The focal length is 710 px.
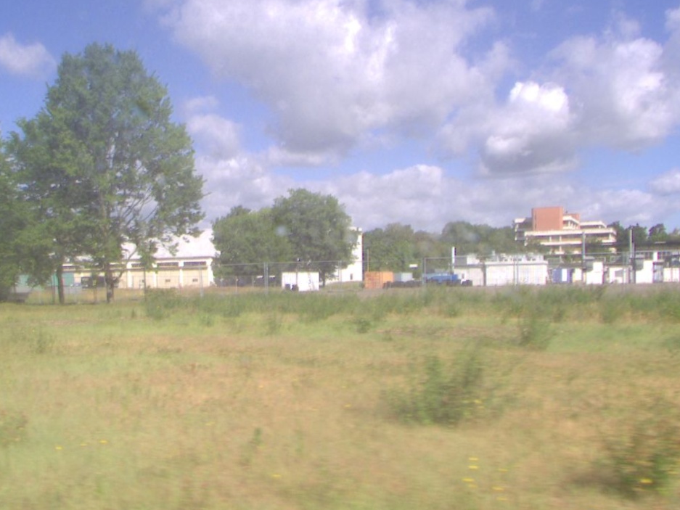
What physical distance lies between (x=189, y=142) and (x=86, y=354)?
1918 centimetres

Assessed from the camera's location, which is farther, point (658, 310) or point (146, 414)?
point (658, 310)

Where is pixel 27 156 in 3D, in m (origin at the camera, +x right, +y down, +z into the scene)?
(-14.61, -4.52, 31.74)

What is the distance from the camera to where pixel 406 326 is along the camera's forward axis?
20.3m

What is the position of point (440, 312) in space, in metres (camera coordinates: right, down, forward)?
(3.16, 1.82, 24.06)

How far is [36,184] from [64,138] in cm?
464

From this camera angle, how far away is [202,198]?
98.1ft

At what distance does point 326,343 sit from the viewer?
49.1ft

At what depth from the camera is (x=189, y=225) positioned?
30.4 metres

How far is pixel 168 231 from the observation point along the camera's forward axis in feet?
107

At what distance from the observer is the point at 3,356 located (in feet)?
43.1

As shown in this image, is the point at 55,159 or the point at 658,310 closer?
the point at 658,310

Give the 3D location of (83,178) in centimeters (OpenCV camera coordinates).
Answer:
(-1199, -346, 3201)

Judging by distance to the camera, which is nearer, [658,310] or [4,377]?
[4,377]

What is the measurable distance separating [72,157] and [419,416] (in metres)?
23.5

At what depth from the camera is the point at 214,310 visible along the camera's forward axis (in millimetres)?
23961

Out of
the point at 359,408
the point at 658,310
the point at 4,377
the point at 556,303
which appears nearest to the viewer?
the point at 359,408

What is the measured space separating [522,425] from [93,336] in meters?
12.5

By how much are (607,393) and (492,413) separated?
82.9 inches

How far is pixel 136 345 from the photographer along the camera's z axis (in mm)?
14736

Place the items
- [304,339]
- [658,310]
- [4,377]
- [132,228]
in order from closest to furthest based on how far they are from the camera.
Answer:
[4,377] < [304,339] < [658,310] < [132,228]

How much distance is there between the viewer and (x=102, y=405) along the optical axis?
7.90 meters

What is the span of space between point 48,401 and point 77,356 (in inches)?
202
